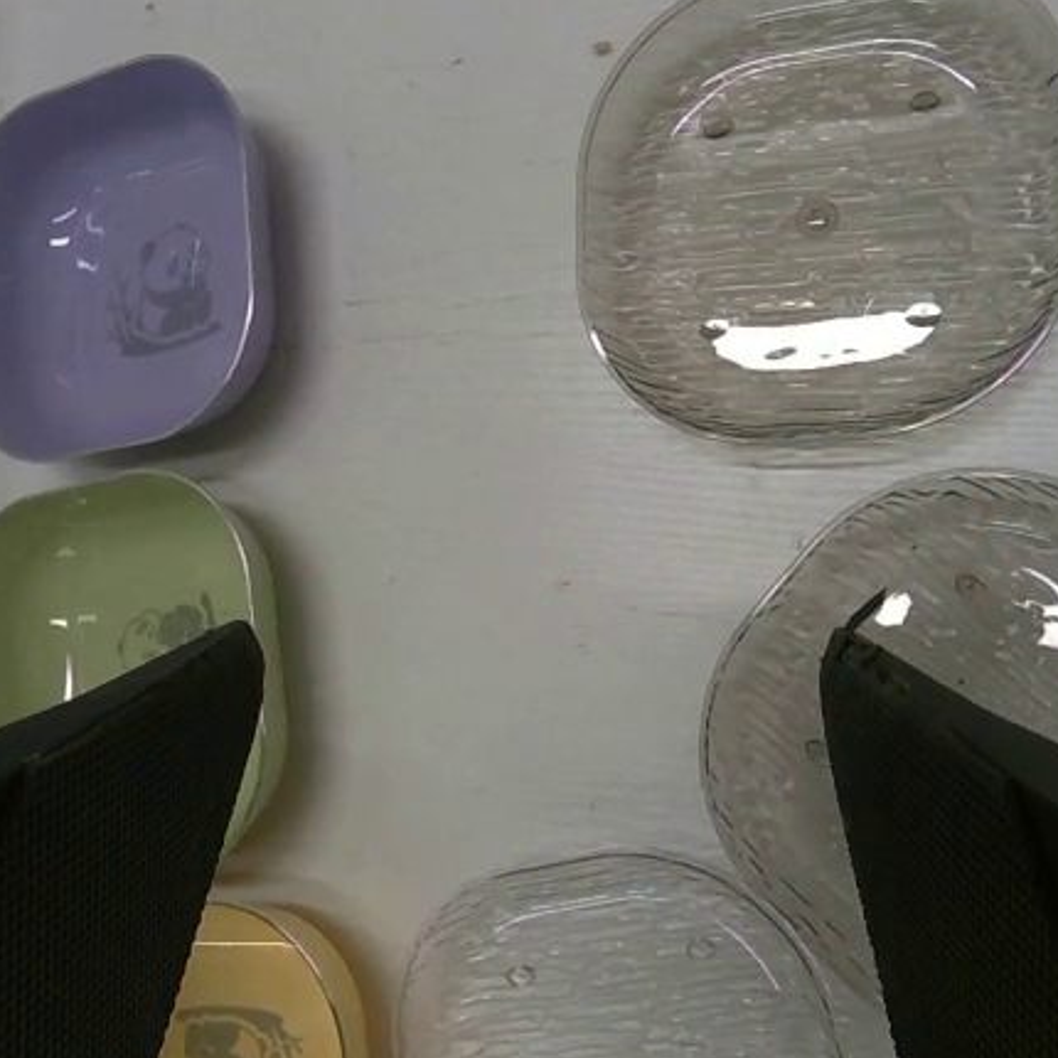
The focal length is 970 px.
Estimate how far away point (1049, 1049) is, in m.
0.077
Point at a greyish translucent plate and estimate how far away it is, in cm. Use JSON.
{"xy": [832, 168], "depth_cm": 29.4}
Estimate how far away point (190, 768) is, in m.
0.122
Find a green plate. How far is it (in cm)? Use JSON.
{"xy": [94, 576], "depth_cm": 39.0}
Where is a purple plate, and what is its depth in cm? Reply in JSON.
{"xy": [116, 266], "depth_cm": 39.1}
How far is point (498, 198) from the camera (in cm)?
33.5
